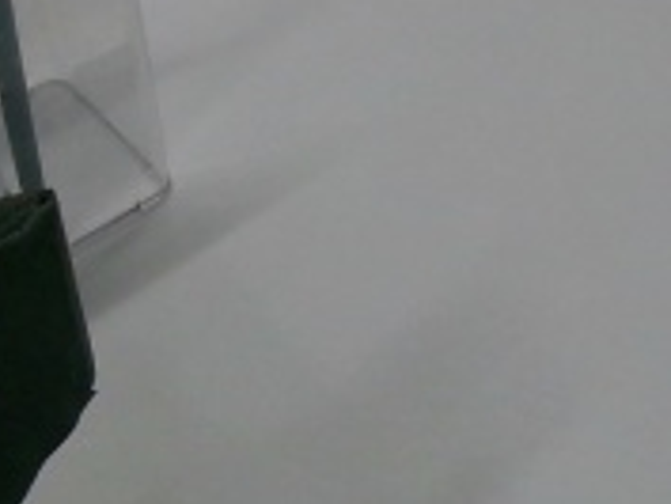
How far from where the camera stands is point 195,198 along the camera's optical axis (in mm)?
237

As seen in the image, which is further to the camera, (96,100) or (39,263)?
(96,100)

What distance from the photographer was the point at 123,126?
20.9 centimetres

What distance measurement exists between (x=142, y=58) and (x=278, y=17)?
0.097m

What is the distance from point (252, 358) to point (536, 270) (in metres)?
0.082

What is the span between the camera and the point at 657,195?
243 millimetres

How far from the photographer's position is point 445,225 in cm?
23.4

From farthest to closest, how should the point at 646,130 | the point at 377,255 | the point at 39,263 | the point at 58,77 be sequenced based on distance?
the point at 646,130
the point at 377,255
the point at 58,77
the point at 39,263

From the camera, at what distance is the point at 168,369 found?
205 millimetres

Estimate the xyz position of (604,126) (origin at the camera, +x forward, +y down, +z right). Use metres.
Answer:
(0.260, -0.041, 0.088)

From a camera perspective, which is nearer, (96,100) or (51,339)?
(51,339)

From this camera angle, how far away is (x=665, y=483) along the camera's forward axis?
0.188 meters

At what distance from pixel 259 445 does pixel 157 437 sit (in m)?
0.023

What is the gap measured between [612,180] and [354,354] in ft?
0.331

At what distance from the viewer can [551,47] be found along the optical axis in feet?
0.923

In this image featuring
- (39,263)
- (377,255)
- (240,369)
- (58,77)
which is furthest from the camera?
(377,255)

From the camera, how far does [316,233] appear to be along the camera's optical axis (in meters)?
0.231

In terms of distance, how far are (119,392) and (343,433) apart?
54mm

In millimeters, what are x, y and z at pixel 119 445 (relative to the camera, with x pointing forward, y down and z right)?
(193, 44, -48)

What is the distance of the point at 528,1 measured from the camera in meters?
0.296

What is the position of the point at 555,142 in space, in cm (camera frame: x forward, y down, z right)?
(25.5, -3.5, 7.0)

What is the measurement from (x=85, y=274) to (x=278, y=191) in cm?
5.6

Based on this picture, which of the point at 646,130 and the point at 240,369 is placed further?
the point at 646,130
